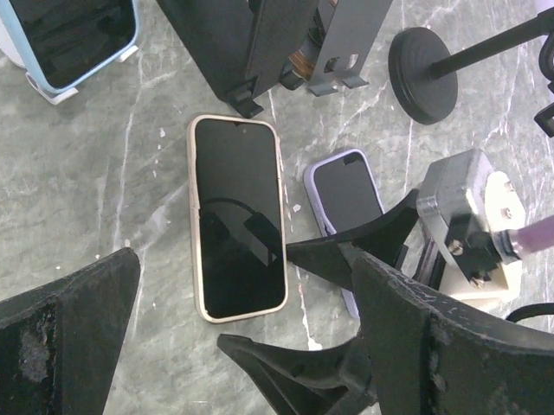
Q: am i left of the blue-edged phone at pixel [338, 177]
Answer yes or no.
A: yes
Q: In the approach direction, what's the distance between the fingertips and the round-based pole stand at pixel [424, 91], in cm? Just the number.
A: 28.7
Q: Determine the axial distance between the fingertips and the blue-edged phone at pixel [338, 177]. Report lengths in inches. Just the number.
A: 6.2
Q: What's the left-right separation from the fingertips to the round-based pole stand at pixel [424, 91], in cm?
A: 18.8 right
